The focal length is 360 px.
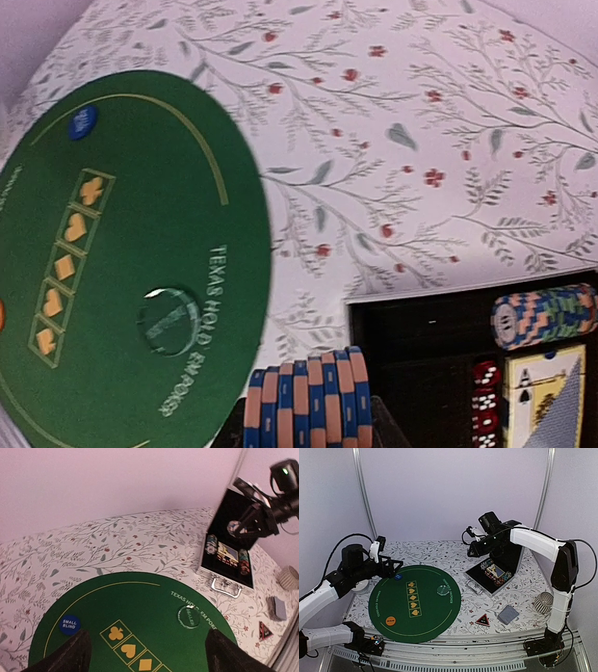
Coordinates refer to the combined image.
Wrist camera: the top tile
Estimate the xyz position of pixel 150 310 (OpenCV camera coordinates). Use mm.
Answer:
(-135, 78, 297)

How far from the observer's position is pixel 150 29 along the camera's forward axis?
395mm

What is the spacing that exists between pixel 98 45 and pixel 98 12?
0.093 m

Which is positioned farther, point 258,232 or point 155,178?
point 155,178

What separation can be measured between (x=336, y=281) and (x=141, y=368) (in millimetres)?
196

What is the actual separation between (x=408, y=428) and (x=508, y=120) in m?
0.274

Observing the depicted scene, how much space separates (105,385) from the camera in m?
0.291

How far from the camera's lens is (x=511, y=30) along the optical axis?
0.293 metres

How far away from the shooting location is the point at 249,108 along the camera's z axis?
0.328 meters

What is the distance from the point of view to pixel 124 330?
0.982ft

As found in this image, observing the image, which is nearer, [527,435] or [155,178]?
[527,435]

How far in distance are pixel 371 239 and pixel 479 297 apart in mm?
95

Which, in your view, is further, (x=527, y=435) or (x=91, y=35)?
(x=91, y=35)

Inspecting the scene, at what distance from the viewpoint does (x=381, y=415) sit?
78mm

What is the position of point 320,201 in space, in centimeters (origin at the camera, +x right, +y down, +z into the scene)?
(1.8, -1.9, 29.1)

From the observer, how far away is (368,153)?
293 millimetres

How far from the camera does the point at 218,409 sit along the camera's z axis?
26.5cm
